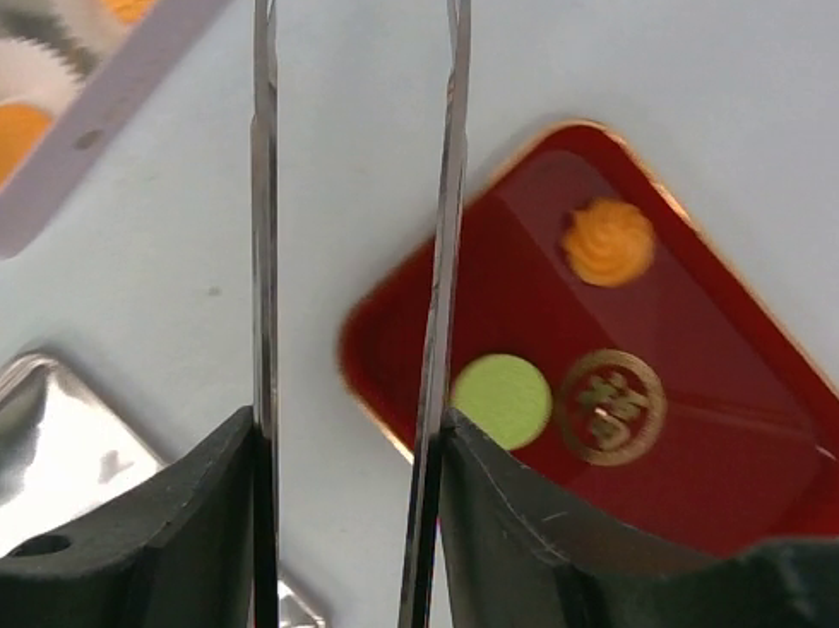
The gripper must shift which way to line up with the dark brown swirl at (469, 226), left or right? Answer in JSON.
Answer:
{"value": null}
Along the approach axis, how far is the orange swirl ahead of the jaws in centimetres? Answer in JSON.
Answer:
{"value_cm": 14.6}
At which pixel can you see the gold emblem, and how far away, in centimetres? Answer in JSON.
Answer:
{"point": [613, 406], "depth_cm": 31.9}
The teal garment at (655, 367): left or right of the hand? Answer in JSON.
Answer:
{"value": null}
